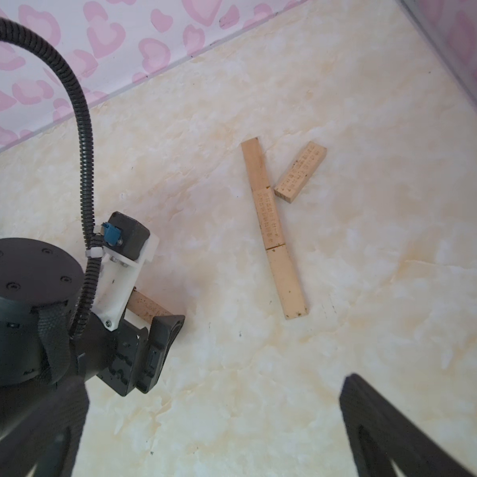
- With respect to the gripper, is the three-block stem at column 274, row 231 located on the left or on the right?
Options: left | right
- right
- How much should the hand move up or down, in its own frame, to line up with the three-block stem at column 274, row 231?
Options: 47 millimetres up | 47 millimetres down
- 47 millimetres down
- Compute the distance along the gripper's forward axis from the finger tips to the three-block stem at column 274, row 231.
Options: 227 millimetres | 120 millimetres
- 227 millimetres
